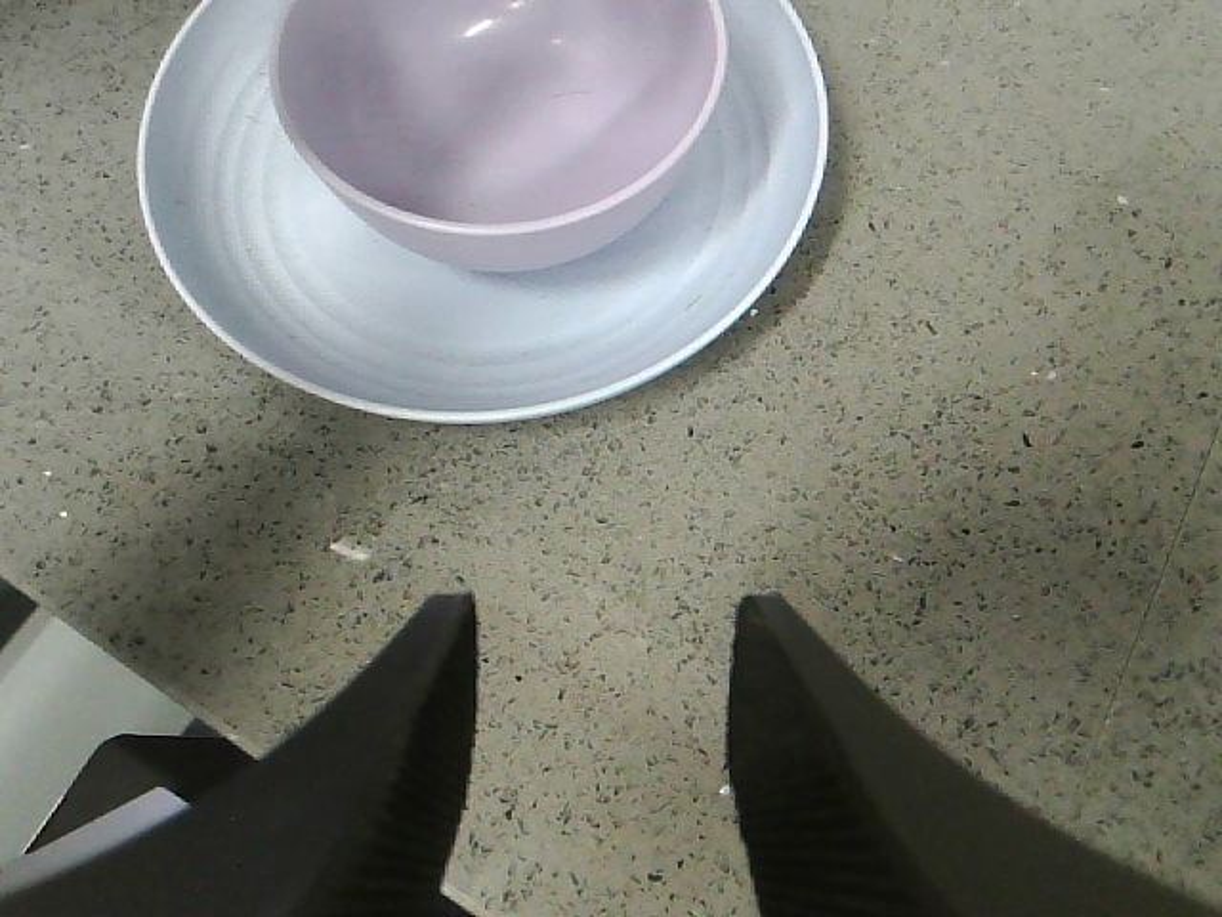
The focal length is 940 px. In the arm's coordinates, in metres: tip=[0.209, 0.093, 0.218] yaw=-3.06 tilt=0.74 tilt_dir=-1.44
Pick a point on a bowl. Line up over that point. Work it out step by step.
Bowl: at (503, 134)
Going straight down, the gripper lands at: (623, 735)
Gap right in the picture ≈ -0.045 m
Gap up in the picture ≈ 0.201 m
Picture right, in the arm's axes = (cos(yaw), sin(yaw)) = (cos(-3.06), sin(-3.06)) = (-0.997, -0.082)
Picture up, in the arm's axes = (-sin(yaw), cos(yaw)) = (0.082, -0.997)
Move = gap right · picture right + gap up · picture up = -0.045 · (-0.997, -0.082) + 0.201 · (0.082, -0.997) = (0.061, -0.197) m
New position = tip + move = (0.209, 0.093) + (0.061, -0.197) = (0.270, -0.104) m
Distance to move = √(0.061² + (-0.197)²) = 0.206 m
Lined up before moving (within 0.02 m)? 0.206 ≥ 0.02, so no
